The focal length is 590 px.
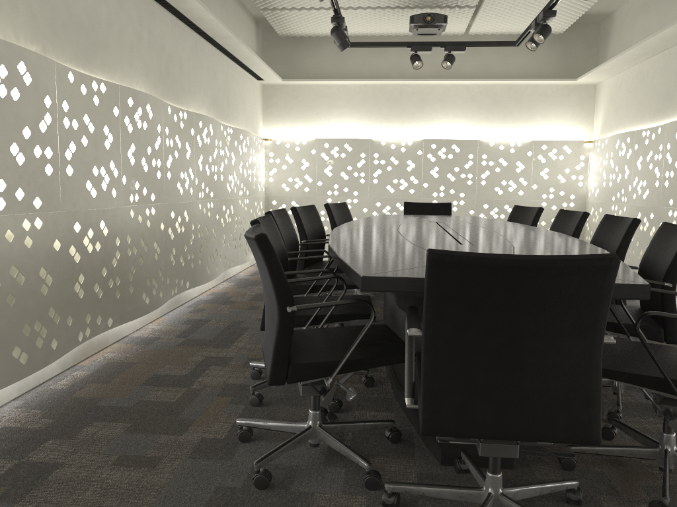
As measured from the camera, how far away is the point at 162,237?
3.78 metres

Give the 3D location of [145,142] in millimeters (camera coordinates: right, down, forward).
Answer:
(-1141, -660, 3471)

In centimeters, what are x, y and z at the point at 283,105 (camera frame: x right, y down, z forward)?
(-63, -171, 674)

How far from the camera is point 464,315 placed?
4.37ft

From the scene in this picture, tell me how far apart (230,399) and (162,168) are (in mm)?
1872

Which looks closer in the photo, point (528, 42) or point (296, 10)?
point (528, 42)

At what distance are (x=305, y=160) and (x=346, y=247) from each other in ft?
15.4

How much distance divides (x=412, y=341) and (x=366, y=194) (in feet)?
16.7

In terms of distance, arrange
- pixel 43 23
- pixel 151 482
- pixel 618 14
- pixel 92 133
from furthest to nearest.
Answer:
1. pixel 618 14
2. pixel 92 133
3. pixel 43 23
4. pixel 151 482

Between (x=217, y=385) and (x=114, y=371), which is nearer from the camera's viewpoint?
(x=217, y=385)

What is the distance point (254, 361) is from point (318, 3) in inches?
141

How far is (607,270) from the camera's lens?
1.26m

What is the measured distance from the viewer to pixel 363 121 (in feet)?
21.9

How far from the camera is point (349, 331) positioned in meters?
2.03

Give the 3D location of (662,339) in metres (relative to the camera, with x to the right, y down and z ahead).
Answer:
(1.24, 0.33, 2.23)

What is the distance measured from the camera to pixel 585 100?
642 centimetres

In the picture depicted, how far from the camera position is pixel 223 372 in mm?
2778

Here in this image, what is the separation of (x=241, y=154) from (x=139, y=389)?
3.47 meters

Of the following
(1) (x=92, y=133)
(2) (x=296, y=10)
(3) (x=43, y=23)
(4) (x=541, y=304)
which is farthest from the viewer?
(2) (x=296, y=10)

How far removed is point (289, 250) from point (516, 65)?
4.43 m

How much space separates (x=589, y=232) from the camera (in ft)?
20.7

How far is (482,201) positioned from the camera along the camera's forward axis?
6.50 meters
